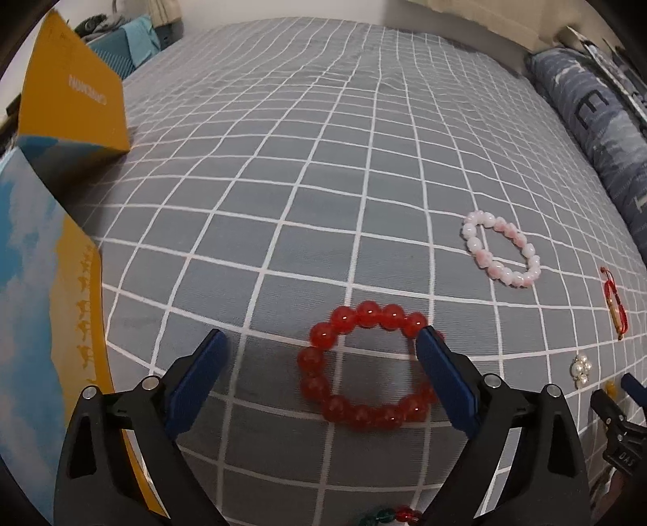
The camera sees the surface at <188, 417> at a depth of 6.3 cm.
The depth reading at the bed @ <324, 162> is 19.7 cm.
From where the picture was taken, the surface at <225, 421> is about 9.7 cm away.
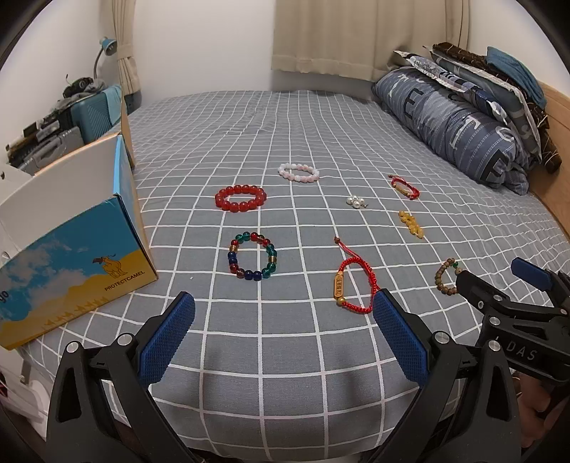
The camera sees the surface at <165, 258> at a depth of 24.0 cm.
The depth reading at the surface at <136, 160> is 48.4 cm.
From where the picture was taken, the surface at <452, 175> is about 48.9 cm away.
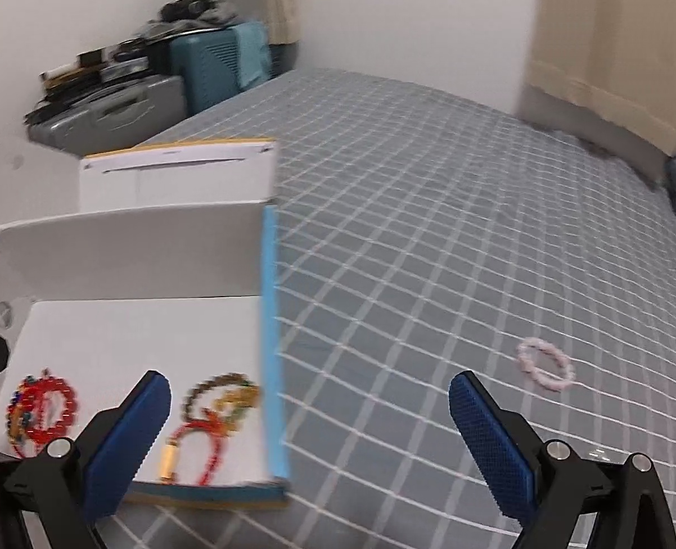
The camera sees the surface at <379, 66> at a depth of 105.7 cm.
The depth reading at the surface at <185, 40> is 78.0 cm.
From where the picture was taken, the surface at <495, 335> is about 36.6 cm away.
